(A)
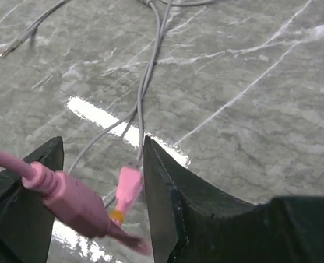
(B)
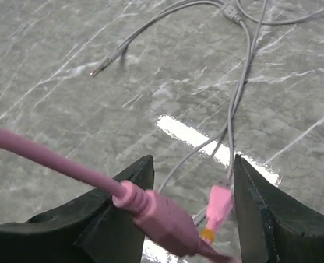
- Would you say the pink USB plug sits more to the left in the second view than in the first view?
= no
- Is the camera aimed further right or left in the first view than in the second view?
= right
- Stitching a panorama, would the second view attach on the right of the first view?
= no
